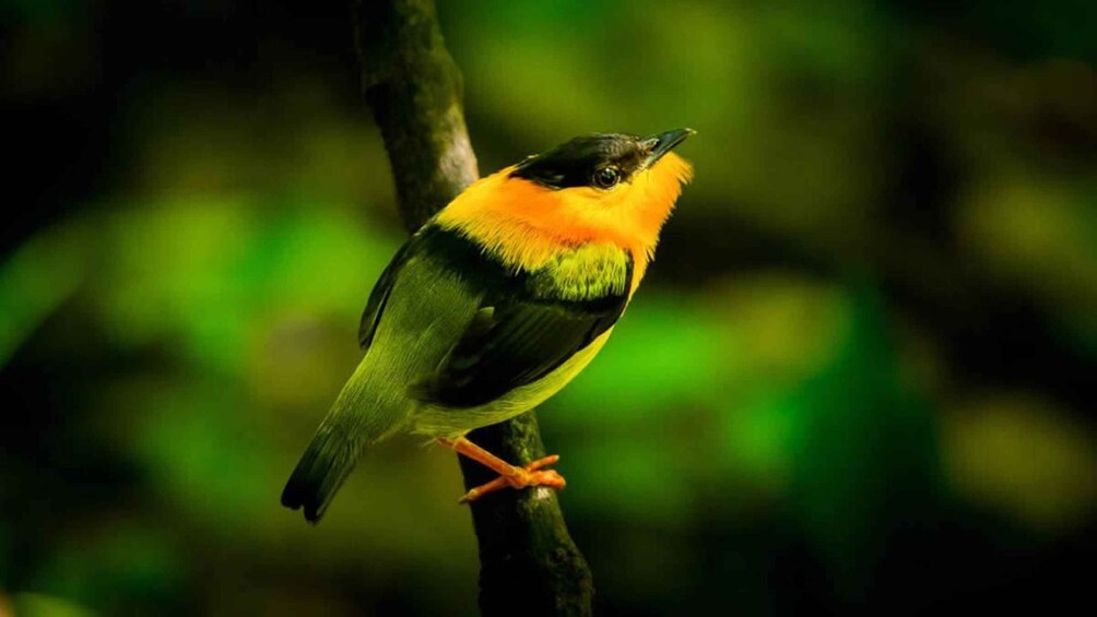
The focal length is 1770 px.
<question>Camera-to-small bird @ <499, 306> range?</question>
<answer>The camera sees the small bird @ <499, 306> at a depth of 324 mm.</answer>
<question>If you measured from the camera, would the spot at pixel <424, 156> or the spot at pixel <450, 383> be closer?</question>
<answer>Out of the spot at pixel <424, 156> and the spot at pixel <450, 383>, closest to the camera is the spot at pixel <450, 383>.</answer>
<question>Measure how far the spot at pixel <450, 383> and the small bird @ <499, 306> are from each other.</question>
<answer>The spot at pixel <450, 383> and the small bird @ <499, 306> are 18 mm apart.</answer>
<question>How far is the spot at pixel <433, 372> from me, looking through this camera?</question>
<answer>The camera is separated from the spot at pixel <433, 372> by 318 mm.</answer>
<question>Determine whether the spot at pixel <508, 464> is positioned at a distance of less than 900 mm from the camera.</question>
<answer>yes</answer>
